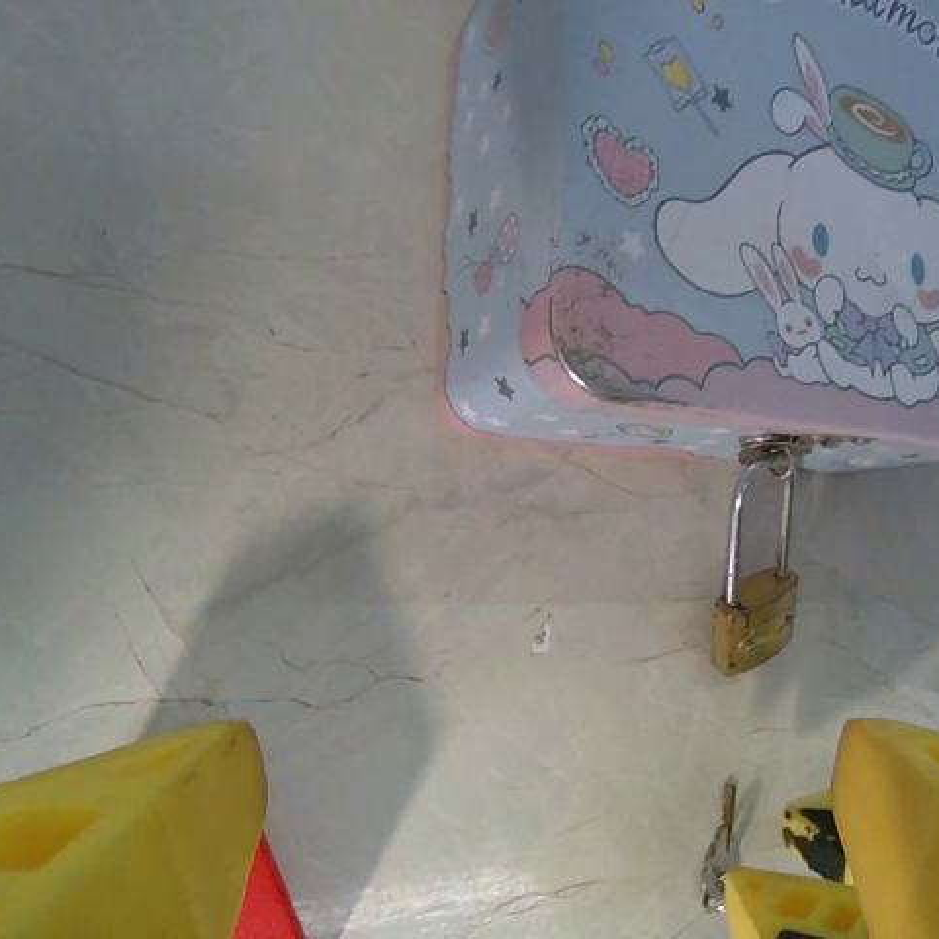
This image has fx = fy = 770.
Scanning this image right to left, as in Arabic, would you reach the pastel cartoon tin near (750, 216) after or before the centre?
Before
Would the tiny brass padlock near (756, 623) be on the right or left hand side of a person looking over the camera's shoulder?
Right
